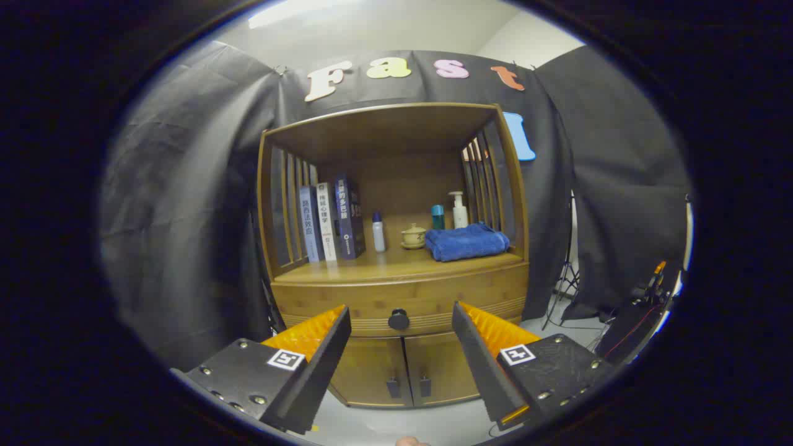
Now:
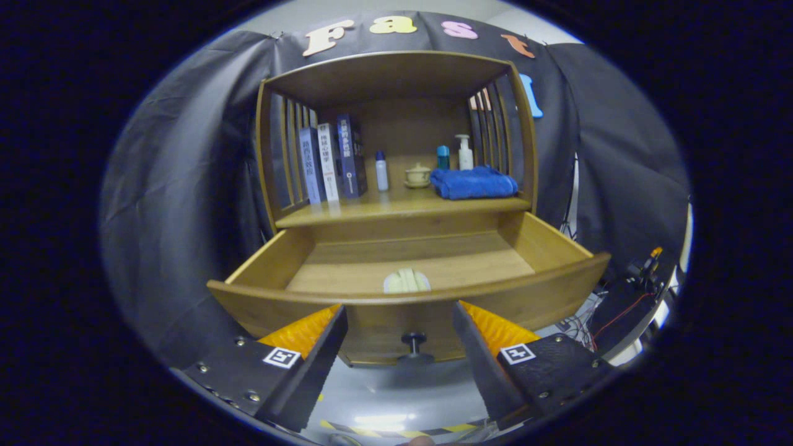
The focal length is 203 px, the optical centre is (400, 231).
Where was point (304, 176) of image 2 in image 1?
[303, 235]
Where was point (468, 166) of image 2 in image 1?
[462, 224]
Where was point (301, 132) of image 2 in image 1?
[301, 190]
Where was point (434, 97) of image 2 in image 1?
[428, 153]
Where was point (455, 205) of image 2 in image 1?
[447, 267]
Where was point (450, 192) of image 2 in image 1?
[442, 254]
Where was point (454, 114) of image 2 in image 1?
[447, 168]
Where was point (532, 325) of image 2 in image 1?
hidden
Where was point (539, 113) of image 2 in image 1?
[531, 154]
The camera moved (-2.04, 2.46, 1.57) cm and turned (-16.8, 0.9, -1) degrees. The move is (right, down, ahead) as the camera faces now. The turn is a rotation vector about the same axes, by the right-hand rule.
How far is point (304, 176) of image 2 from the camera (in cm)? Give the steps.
Match in image 1: (303, 235)
Lens distortion: too large to triangulate
Depth by eye ≈ 49.8 cm
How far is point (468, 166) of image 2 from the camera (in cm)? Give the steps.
Match in image 1: (462, 224)
Lens distortion: too large to triangulate
Depth by eye ≈ 58.2 cm
